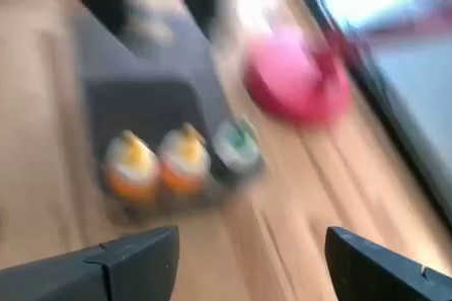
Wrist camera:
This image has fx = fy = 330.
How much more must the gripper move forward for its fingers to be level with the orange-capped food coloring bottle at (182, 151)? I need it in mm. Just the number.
137
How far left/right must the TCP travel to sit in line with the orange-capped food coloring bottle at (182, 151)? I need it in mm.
42 left
